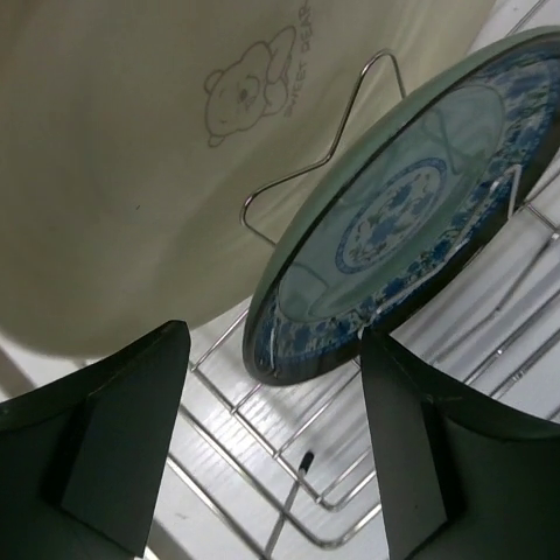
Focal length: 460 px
In image terms, is the needed movement of the large cream plate located at [149, 152] to the left or to the right to align it with the gripper?
right
are your jaws left of the blue-patterned plate located at [406, 222]?
yes
